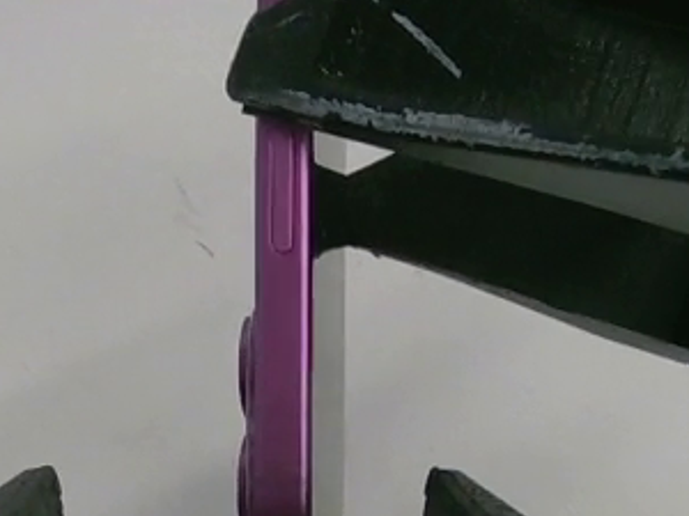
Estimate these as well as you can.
1. which is nearer, point (x=488, y=102) or point (x=175, y=253)
[A] point (x=175, y=253)
[B] point (x=488, y=102)
B
2. Is it the case that point (x=400, y=372) is closer to the camera than point (x=646, y=60)?
[A] Yes
[B] No
B
3. is the camera less than 30 cm away from point (x=448, y=498)
[A] No
[B] Yes
B
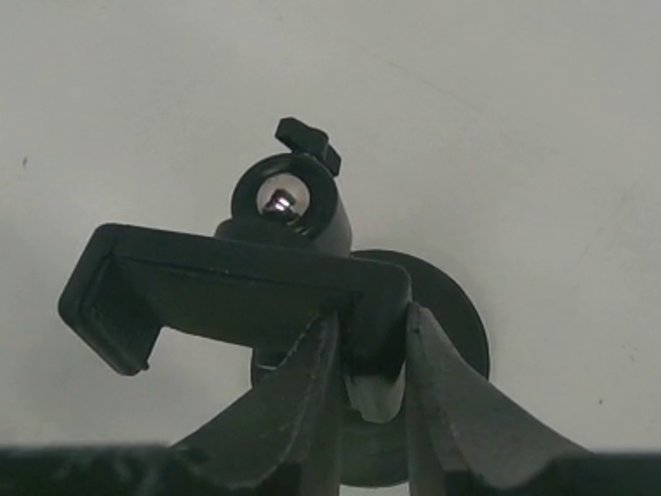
4. which is nearer, point (x=312, y=335) or point (x=430, y=61)
[A] point (x=312, y=335)
[B] point (x=430, y=61)
A
5. Is it the case that point (x=416, y=44) is closer to the camera than point (x=366, y=437)?
[A] Yes
[B] No
B
6. is the camera less than 40 cm away from point (x=567, y=392)
[A] No
[B] Yes
B
